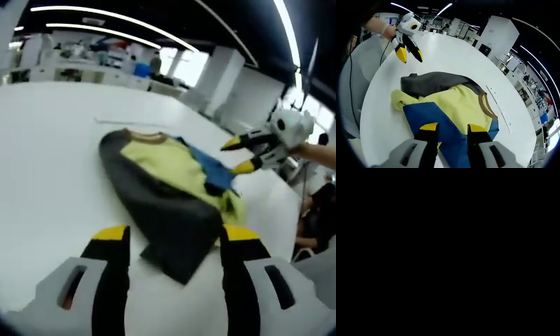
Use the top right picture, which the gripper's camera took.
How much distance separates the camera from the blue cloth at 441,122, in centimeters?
13.7 cm.
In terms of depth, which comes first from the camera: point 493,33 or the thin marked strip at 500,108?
The thin marked strip at 500,108.
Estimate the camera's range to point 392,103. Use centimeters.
15.5 cm.
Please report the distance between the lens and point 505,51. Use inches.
83.0 in.
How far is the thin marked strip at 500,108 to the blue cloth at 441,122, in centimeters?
32.0 cm.
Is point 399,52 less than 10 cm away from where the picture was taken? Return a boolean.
False
